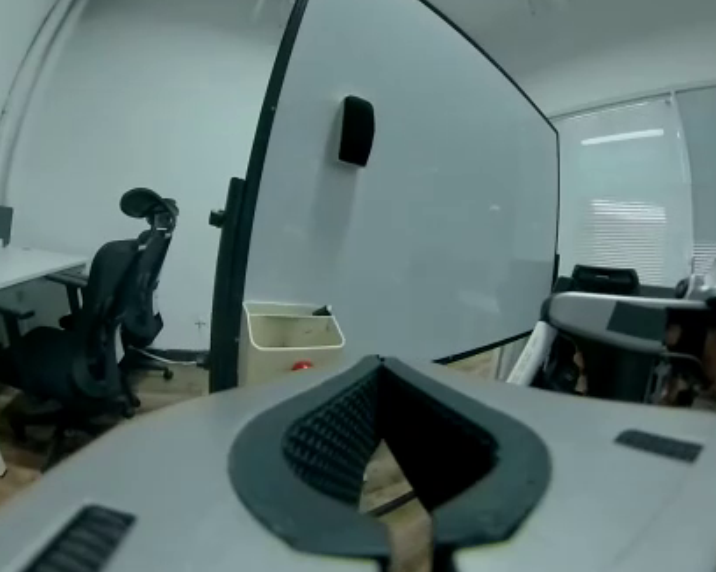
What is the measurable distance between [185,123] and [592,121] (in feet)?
10.630

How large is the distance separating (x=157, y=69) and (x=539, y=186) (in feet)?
8.585

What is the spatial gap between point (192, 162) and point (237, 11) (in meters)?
1.471

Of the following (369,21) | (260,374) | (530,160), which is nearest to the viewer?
(260,374)

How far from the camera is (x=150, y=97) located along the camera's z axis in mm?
1376

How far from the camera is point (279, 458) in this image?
5.6 cm

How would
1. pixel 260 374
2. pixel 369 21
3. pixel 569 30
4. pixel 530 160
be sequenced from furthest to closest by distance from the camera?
pixel 569 30, pixel 530 160, pixel 369 21, pixel 260 374

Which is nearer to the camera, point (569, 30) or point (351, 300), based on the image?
point (351, 300)

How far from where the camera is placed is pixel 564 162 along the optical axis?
64.34 inches

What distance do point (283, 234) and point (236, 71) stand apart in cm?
227.5

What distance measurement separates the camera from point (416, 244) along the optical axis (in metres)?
0.517

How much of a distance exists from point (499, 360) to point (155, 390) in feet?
7.589

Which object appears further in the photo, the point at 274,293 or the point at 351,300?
the point at 351,300

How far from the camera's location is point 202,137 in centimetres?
168.4

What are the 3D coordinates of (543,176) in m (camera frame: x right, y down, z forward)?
(0.722, -0.399, 0.826)

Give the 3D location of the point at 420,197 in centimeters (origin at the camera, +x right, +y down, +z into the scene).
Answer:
(12.5, -17.6, 50.0)

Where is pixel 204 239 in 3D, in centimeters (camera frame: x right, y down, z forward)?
(-119.6, -32.1, 189.9)

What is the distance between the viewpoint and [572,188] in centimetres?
160.2

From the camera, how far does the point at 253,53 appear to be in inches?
65.04

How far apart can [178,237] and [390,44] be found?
2.013 m

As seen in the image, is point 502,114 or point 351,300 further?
point 502,114

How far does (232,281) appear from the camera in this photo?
348 mm

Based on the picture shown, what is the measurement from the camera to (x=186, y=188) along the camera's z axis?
1.734 meters
